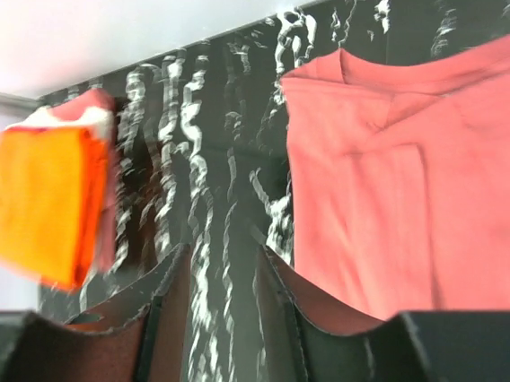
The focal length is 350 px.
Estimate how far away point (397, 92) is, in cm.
27.6
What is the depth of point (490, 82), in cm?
24.0
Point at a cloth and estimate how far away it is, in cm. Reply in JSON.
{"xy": [39, 197], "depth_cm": 45.8}
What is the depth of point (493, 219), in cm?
23.9
